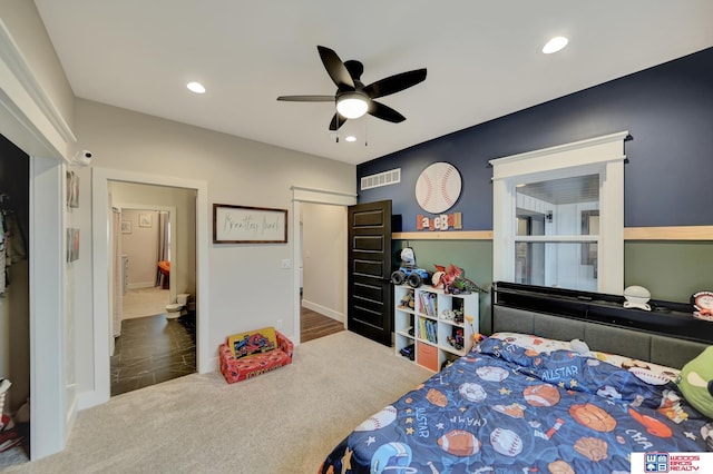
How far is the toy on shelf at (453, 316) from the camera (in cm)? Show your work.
Edge pixels: (440, 314), (463, 321)
Actual span ≈ 25.6 cm
Apparent span = √((463 - 440)² + (321 - 314)²) = 24 px
Focal length ≈ 260 px
Distance from the camera = focal length · actual span / apparent span = 260 · 25.6 / 24 = 277.3 cm
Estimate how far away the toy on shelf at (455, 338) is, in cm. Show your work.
Edge pixels: (455, 326), (455, 349)
Actual span ≈ 24.5 cm
Apparent span = 349 - 326 = 23 px
Distance from the camera = focal length · actual span / apparent span = 260 · 24.5 / 23 = 277.0 cm
